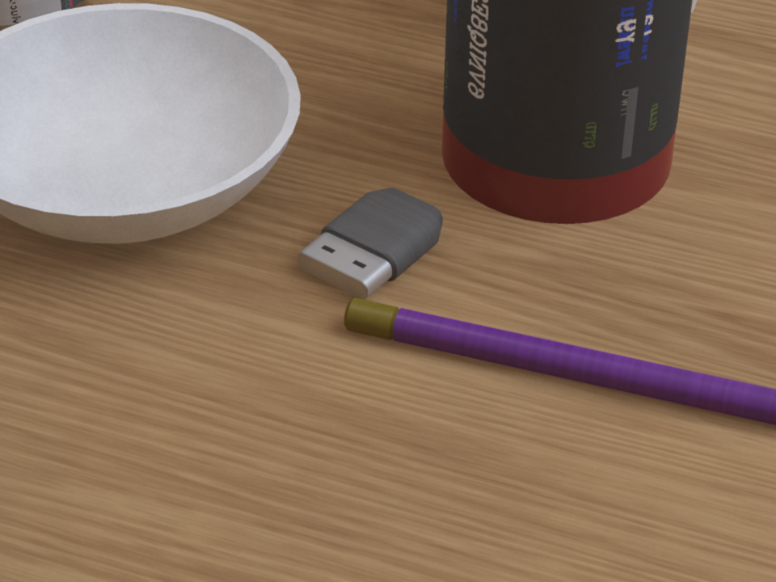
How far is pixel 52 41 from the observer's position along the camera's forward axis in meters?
0.584

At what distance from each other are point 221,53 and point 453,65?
7.1 centimetres

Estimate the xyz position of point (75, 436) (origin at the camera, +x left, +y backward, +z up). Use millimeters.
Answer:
(74, -493, -35)

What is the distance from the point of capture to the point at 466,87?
54.7 cm

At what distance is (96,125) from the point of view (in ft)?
1.913

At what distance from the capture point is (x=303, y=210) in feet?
1.841

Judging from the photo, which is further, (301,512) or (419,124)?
(419,124)

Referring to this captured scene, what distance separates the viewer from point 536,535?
471 mm

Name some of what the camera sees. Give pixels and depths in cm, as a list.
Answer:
- plug (373, 242): 53.6 cm

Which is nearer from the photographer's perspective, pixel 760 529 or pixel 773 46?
pixel 760 529

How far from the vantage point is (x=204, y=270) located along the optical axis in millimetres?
541

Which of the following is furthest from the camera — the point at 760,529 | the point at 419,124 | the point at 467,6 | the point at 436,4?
the point at 436,4

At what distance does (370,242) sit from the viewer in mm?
536

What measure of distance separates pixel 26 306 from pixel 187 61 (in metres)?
0.096

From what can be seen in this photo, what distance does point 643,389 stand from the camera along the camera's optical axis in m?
0.502

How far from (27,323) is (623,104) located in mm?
162

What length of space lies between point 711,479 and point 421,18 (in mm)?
208

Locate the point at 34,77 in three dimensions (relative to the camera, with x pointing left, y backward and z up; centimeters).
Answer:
(9.9, -58.1, 6.0)
